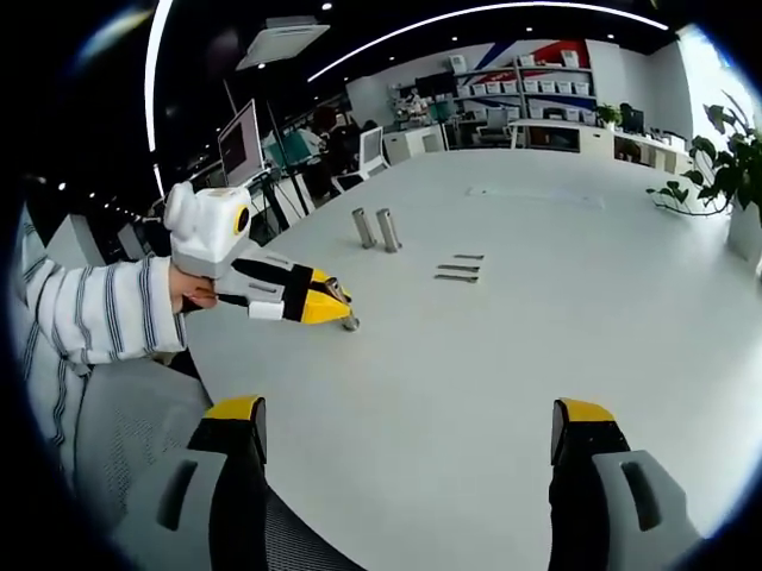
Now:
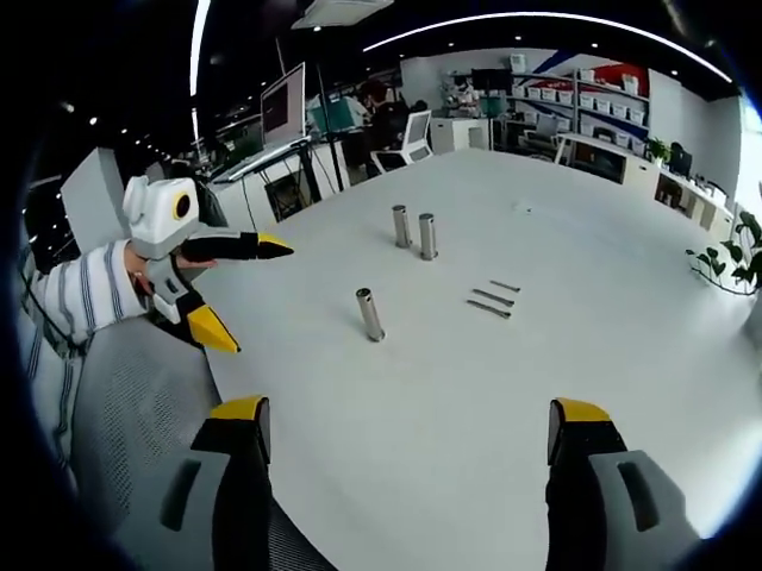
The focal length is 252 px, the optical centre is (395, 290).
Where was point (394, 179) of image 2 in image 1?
[353, 192]
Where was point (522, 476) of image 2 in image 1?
[527, 425]
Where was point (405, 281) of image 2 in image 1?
[374, 274]
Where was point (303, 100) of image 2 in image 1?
[257, 135]
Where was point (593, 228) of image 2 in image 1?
[550, 193]
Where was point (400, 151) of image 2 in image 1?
[358, 172]
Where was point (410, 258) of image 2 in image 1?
[376, 255]
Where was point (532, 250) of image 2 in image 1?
[492, 222]
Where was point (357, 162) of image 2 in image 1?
[321, 192]
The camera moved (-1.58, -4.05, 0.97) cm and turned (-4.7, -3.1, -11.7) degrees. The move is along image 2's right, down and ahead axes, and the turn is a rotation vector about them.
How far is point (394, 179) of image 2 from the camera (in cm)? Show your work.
Match in image 1: (353, 192)
Lens distortion: too large to triangulate
Depth by eye: about 69.3 cm
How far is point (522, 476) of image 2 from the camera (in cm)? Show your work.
Match in image 1: (527, 425)
Lens distortion: too large to triangulate
Depth by eye: about 13.4 cm
